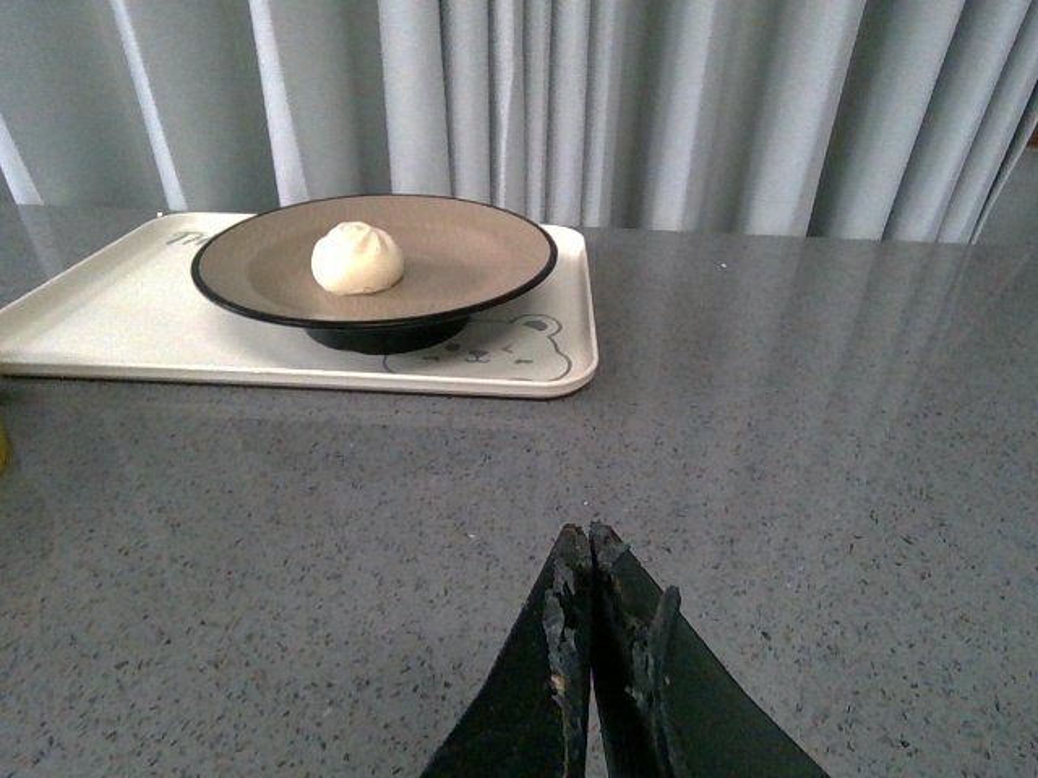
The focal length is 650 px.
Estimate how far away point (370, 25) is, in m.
0.562
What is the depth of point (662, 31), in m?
0.559
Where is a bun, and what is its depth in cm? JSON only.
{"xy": [356, 258], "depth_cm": 40.6}
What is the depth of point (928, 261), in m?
0.584
